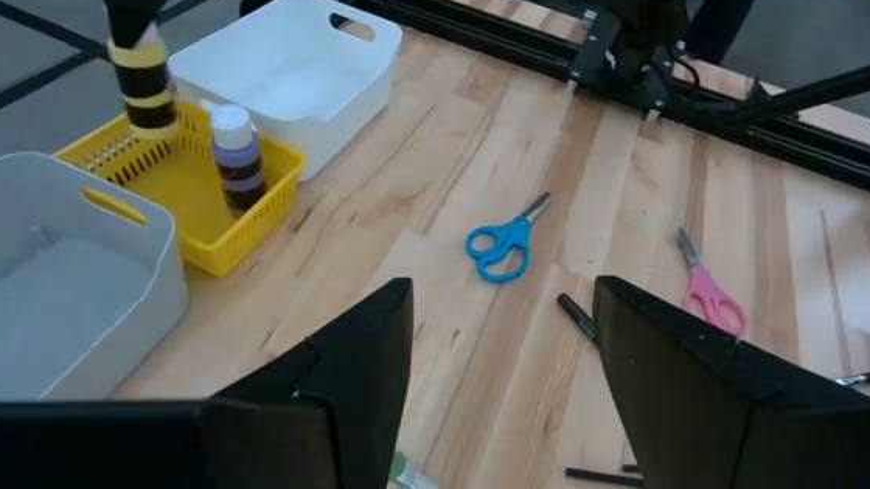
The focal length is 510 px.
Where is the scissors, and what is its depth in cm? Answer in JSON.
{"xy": [510, 233], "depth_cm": 45.4}
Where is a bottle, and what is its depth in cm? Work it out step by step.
Position in the image: (233, 142)
Endpoints: (215, 159), (257, 151)
Size in pixels = sqrt((257 - 215)^2 + (159 - 151)^2) = 43 px
Actual size ≈ 3.1 cm
Distance = focal length * actual size / size in pixels = 510 * 3.1 / 43 = 36.8 cm
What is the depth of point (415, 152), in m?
0.516
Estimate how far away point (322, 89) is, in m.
0.555
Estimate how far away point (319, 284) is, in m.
0.395
